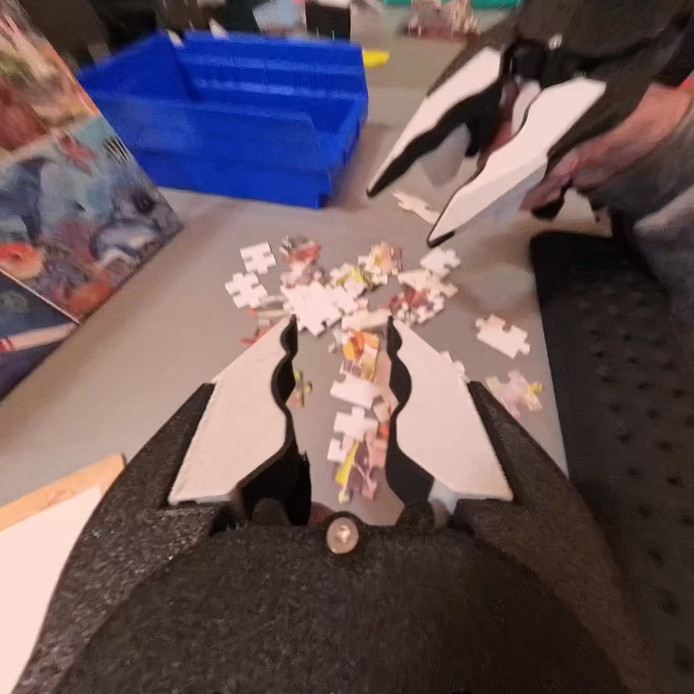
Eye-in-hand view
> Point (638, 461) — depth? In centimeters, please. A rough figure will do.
18 centimeters
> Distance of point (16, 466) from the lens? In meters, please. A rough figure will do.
0.20 meters
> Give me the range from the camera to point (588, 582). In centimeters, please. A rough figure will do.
5 centimeters
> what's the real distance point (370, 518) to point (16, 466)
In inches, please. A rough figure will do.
10 inches
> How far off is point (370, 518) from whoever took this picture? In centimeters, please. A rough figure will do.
19 centimeters
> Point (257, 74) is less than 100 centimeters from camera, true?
yes
